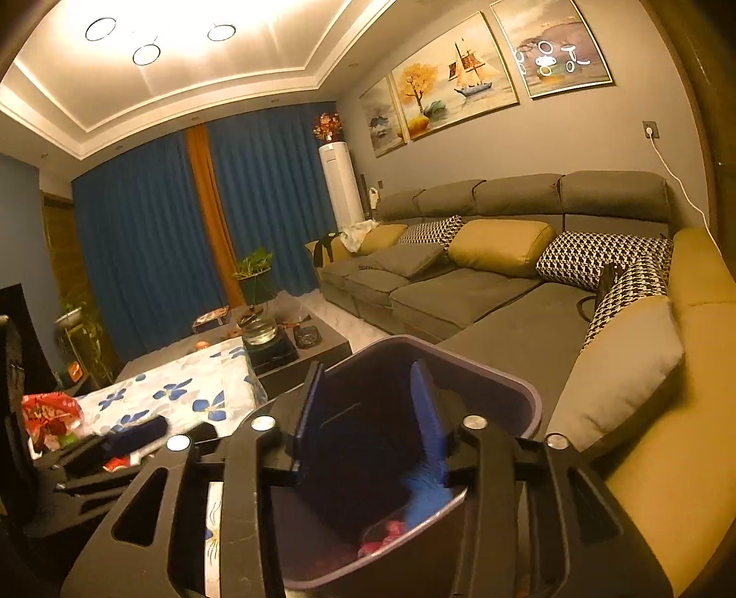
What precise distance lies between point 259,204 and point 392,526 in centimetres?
338.8

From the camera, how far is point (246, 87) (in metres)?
2.275

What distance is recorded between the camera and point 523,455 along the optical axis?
66 mm

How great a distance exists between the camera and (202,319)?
5.579ft

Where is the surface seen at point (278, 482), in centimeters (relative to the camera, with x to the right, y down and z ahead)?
(-2.5, 5.2, 6.7)

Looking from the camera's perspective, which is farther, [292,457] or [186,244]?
[186,244]

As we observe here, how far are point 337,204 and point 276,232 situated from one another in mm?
812

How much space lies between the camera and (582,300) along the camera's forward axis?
2.823 feet

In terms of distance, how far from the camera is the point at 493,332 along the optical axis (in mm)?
871

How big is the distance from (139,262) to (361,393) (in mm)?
3418

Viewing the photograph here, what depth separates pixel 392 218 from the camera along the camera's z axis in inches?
106.97

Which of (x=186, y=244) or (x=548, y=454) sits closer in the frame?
(x=548, y=454)

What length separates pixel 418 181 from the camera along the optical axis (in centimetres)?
249.2

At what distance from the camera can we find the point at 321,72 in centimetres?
241.2

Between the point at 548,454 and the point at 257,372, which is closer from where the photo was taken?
the point at 548,454

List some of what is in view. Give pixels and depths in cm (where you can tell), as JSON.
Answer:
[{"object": "red wrapper", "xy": [46, 414]}, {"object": "sofa", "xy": [483, 295], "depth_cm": 119.5}, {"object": "bin", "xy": [515, 391], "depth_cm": 18.3}]

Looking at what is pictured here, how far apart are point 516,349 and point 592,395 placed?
0.473m

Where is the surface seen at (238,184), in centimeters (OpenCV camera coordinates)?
(-149.6, -136.9, 288.6)
